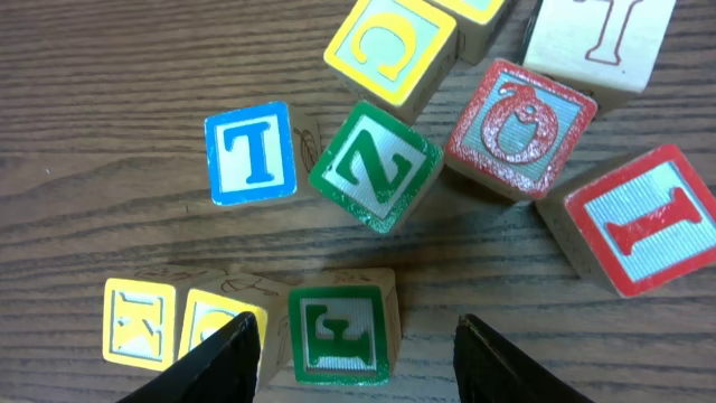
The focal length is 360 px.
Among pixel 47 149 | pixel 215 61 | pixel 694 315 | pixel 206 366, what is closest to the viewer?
pixel 206 366

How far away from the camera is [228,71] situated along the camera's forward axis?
15.2 centimetres

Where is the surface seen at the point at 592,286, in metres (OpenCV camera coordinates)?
(0.078, 0.028, 0.119)

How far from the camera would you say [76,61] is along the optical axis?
171 millimetres

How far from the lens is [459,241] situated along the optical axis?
129 millimetres

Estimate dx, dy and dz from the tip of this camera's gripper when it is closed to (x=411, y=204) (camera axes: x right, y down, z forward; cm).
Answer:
(1.7, -3.4, 1.1)

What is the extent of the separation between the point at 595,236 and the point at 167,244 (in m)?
0.158

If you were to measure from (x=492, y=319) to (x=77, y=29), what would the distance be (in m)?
0.222

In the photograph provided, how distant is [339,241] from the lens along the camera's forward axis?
0.139m

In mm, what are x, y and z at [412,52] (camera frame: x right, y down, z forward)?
(16, -42, 104)

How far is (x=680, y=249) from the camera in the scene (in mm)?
88

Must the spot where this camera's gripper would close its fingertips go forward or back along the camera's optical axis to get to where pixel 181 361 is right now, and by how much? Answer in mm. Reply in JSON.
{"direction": "back", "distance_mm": 28}

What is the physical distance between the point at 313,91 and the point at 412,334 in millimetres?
99

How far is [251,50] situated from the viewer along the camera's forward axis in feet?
0.489

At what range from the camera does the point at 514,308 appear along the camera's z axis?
124 millimetres

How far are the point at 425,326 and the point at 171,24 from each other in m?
0.165

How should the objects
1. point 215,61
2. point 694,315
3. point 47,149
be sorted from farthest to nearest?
1. point 47,149
2. point 215,61
3. point 694,315

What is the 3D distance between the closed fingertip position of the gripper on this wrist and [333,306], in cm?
1.4

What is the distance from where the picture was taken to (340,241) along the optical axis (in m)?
0.139

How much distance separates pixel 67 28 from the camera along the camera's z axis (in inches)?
6.80

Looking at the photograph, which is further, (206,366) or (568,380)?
(568,380)

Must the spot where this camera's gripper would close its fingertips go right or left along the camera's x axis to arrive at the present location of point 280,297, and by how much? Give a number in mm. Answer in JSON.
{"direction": "left", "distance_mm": 26}

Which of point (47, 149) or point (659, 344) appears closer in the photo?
point (659, 344)

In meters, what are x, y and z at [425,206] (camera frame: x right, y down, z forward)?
(0.026, 0.002, 0.132)

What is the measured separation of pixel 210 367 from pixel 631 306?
0.126 m

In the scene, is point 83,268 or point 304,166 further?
point 83,268

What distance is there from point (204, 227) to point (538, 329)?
0.134 m
